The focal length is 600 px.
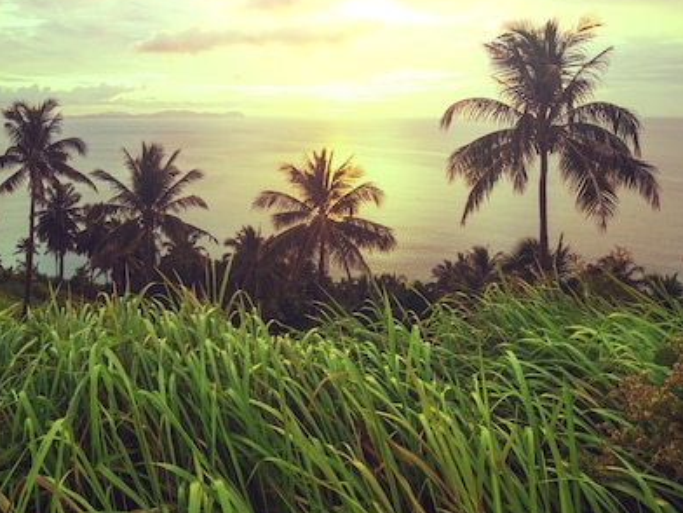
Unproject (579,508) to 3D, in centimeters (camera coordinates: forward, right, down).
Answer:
(262, 101, 107)

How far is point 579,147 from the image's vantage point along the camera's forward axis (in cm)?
2479

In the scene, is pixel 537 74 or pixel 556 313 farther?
pixel 537 74

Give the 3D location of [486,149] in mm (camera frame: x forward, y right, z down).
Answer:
(26101, 6298, -4667)

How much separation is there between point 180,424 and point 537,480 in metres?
1.75

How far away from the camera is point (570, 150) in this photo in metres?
24.8

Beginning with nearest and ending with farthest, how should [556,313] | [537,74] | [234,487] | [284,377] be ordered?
[234,487] < [284,377] < [556,313] < [537,74]

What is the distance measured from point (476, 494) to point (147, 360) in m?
2.25

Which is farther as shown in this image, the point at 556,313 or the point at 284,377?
the point at 556,313

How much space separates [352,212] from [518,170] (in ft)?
34.7

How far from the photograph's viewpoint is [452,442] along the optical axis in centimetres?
268

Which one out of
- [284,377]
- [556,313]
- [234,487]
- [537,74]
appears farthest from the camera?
[537,74]

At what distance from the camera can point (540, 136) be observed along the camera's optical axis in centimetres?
2549

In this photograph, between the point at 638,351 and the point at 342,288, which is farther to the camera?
the point at 342,288

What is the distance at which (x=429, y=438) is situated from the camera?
2.73 meters

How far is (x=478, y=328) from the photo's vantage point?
4956 millimetres

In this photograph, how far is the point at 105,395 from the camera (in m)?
3.55

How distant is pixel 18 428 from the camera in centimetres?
310

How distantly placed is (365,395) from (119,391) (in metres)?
1.53

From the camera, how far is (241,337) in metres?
4.11

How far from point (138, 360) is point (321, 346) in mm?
1186

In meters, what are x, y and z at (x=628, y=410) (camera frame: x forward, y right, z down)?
(3.09, 1.44, 0.77)

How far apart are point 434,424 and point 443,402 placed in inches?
16.0
